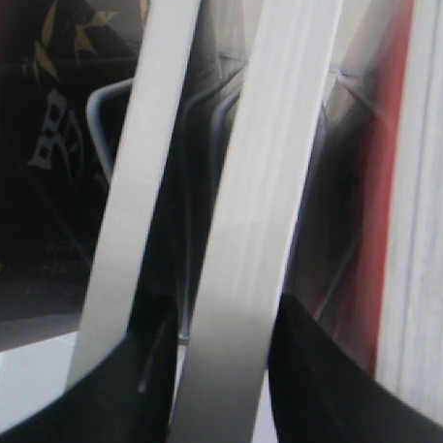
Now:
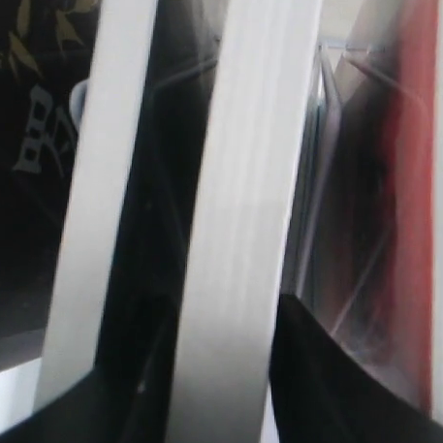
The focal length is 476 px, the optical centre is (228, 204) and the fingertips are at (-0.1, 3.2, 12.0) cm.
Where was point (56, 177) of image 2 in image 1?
[64, 175]
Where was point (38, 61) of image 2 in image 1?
[57, 68]
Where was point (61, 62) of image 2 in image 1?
[76, 70]
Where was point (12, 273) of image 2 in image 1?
[18, 261]
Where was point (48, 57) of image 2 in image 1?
[66, 65]
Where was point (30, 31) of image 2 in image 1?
[52, 41]
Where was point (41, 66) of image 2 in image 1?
[59, 72]
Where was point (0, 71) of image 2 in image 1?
[24, 75]
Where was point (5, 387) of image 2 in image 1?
out of view
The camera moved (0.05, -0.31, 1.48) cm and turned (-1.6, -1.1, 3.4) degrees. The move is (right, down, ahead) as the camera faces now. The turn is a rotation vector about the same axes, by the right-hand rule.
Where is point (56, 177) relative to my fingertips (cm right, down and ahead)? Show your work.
In image 1: (64, 175)
Lens distortion: small
With the camera's turn undone = (64, 175) rotated by (1.6, 1.1, -3.4) degrees = (72, 171)
Parallax in x = 72 - 56 = 16 px
Pixels from centre = 72 - 228 = -156 px
Depth = (focal length * move right - pixels from centre * move ahead) / parallax = (476 * 0.05 - (-156) * 1.48) / 16 = (23.8 - (-230.88)) / 16 = 254.68 / 16 = 15.9 cm
Right of the camera = (x - centre x) * depth / focal length = (56 - 228) * 15.9 / 476 = -5.7 cm
Down from the camera = (y - centre y) * depth / focal length = (177 - 204) * 15.9 / 476 = -0.9 cm
Offset = (right, down, depth) - fingertips = (-5.7, -0.9, 15.9) - (-0.1, 3.2, 12.0) = (-5.6, -4.1, 3.9) cm
Would the fingertips close on that exact spot? no
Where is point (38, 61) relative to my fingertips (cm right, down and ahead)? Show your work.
In image 1: (57, 68)
Lens distortion: small
With the camera's turn undone = (57, 68) rotated by (1.6, 1.1, -3.4) degrees = (58, 65)
Parallax in x = 58 - 38 = 20 px
Pixels from centre = 58 - 228 = -170 px
Depth = (focal length * move right - pixels from centre * move ahead) / parallax = (476 * 0.05 - (-170) * 1.48) / 20 = (23.8 - (-251.6)) / 20 = 275.4 / 20 = 13.8 cm
Right of the camera = (x - centre x) * depth / focal length = (38 - 228) * 13.8 / 476 = -5.5 cm
Down from the camera = (y - centre y) * depth / focal length = (61 - 204) * 13.8 / 476 = -4.1 cm
Offset = (right, down, depth) - fingertips = (-5.5, -4.1, 13.8) - (-0.1, 3.2, 12.0) = (-5.4, -7.3, 1.8) cm
Would the fingertips close on that exact spot? no
